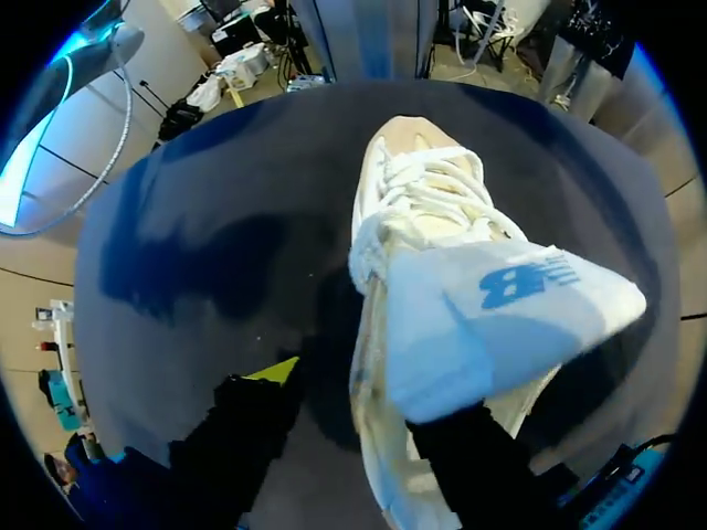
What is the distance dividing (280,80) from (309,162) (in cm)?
182.7

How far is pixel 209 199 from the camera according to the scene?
0.747 feet

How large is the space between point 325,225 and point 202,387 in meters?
0.217

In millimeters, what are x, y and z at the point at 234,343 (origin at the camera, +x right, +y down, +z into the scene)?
(-112, 70, 196)

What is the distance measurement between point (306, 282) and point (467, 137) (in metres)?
0.222

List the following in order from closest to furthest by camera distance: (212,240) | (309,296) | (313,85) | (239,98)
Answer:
(309,296) < (212,240) < (313,85) < (239,98)

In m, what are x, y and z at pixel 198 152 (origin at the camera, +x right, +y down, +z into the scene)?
(-0.217, -0.167, 0.248)

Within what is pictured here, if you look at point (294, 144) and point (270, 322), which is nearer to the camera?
point (270, 322)

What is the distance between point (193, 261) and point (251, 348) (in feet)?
0.392

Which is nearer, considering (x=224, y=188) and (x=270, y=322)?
(x=270, y=322)

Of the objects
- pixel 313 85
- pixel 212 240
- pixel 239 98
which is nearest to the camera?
pixel 212 240

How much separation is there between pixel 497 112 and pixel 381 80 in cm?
15.4

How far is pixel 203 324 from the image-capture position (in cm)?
20.4

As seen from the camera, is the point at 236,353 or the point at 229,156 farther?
the point at 229,156

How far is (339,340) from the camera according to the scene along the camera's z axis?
183mm

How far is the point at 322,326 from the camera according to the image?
187mm

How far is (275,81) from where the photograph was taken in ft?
4.303

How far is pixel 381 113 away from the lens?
215 millimetres

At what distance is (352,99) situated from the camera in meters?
0.224

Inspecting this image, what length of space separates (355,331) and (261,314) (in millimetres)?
86

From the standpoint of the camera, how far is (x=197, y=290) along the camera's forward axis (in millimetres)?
211

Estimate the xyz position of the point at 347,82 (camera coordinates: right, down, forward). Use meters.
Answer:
(-0.005, -0.245, 0.232)

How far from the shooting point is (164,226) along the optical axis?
23.6 cm
